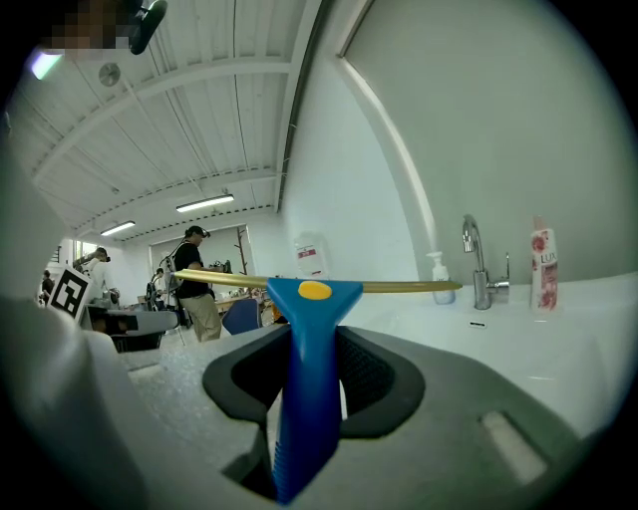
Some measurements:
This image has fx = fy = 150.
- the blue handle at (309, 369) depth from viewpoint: 0.07 meters
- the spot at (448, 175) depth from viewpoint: 0.45 meters
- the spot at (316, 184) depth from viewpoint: 1.38 meters
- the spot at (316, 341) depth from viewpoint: 0.09 meters
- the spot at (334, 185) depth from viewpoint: 1.07 meters
